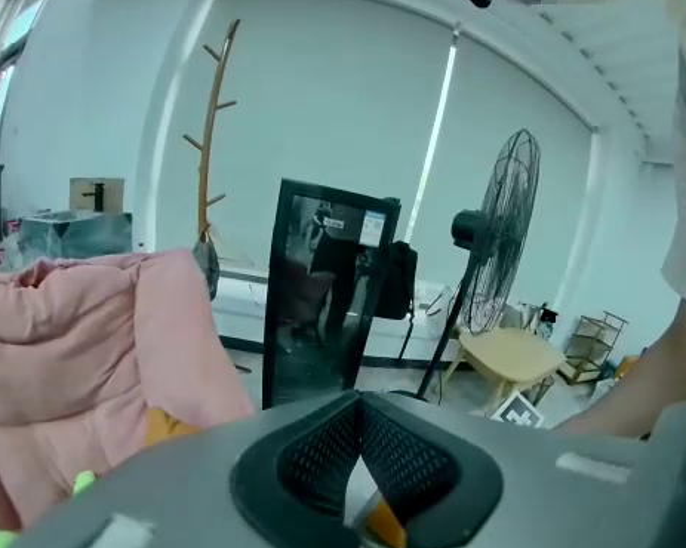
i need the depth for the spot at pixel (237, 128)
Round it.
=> 1.2 m.
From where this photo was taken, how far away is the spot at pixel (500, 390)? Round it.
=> 0.9 m.
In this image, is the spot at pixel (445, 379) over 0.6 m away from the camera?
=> Yes.
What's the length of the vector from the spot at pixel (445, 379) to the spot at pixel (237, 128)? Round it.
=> 2.0 m.
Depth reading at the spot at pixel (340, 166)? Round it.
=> 1.3 m.
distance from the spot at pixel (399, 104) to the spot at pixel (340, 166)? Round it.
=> 0.6 m.
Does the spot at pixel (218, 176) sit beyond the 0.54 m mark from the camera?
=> Yes.
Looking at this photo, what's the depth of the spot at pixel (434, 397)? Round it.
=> 1.2 m.
